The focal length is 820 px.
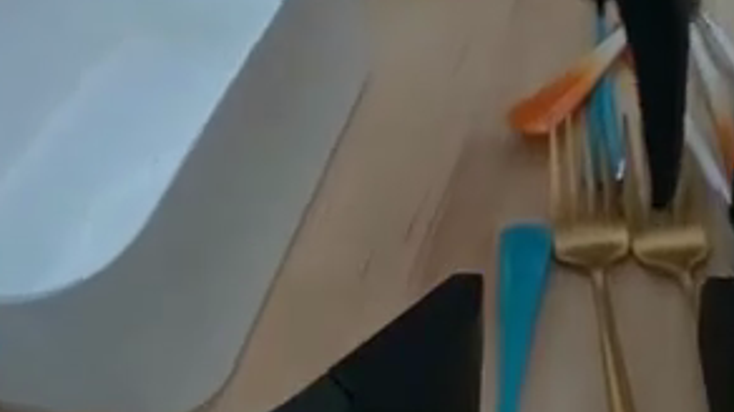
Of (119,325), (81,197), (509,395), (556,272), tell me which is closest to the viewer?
(119,325)

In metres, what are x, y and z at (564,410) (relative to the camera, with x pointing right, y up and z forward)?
(0.059, -0.061, 0.238)

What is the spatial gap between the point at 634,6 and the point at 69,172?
0.232 metres

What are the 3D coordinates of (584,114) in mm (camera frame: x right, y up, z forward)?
(87, 37, 315)

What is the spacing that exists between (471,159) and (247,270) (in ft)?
0.309

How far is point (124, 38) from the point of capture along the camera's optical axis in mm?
395

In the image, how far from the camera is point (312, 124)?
0.999 ft

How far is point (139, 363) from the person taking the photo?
0.786 ft

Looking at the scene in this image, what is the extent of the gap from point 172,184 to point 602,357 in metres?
0.134

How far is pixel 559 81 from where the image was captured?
0.321 metres

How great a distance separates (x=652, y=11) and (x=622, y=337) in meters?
0.105

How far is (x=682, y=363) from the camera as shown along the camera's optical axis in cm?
23.9

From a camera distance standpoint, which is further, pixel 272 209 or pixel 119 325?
pixel 272 209

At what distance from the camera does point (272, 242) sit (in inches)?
11.36

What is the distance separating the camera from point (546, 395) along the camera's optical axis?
0.242 meters

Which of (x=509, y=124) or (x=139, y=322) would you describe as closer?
(x=139, y=322)

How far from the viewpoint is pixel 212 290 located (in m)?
0.252

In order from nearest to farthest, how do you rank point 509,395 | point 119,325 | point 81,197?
1. point 119,325
2. point 509,395
3. point 81,197

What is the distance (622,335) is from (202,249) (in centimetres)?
12.8

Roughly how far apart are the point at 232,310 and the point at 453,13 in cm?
17.9

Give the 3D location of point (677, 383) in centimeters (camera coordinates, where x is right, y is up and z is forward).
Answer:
(9.3, -5.4, 23.5)

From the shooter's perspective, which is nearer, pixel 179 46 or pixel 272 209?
pixel 272 209

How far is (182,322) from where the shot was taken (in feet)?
0.792
